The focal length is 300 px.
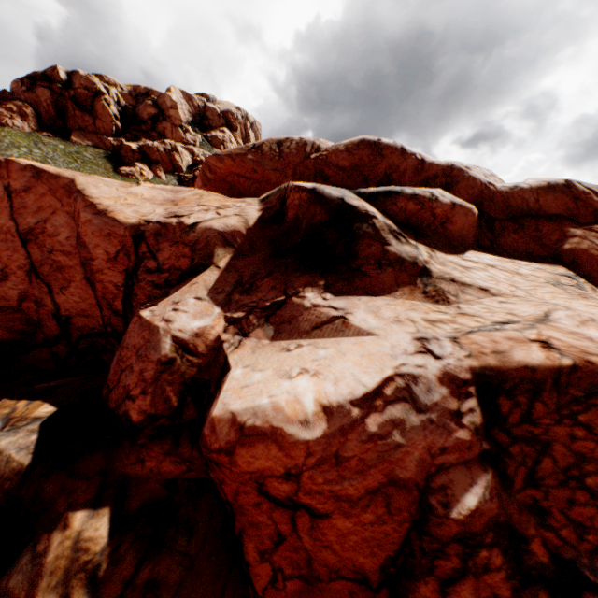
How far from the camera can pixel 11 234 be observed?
16.1 metres

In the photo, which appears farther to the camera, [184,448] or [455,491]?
[184,448]

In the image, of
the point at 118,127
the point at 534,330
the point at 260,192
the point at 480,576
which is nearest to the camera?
the point at 480,576

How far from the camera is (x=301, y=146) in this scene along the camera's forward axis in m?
22.7

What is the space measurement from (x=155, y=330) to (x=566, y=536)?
1194cm

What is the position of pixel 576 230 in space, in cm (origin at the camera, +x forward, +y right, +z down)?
(1716, 1590, -394)

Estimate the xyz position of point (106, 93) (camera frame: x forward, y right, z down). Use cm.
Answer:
(5506, -3553, -3777)

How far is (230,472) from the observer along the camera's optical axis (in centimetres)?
707

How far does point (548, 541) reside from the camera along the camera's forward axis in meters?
6.14

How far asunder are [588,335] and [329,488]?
8.12 m

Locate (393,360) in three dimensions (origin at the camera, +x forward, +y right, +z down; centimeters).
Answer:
(852, 270, 174)

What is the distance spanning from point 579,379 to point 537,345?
1249mm

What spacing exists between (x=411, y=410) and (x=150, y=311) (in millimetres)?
9753

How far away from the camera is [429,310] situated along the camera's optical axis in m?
11.2

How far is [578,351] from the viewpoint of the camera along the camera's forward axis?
7660 mm

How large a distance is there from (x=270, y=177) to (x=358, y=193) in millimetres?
8233

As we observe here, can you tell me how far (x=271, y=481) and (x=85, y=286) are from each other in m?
14.7

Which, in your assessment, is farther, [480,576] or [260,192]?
[260,192]

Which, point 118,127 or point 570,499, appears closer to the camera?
point 570,499

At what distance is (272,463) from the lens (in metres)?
6.71

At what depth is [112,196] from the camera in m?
16.2

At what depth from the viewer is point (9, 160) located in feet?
54.3

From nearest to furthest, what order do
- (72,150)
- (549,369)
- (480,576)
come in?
(480,576)
(549,369)
(72,150)
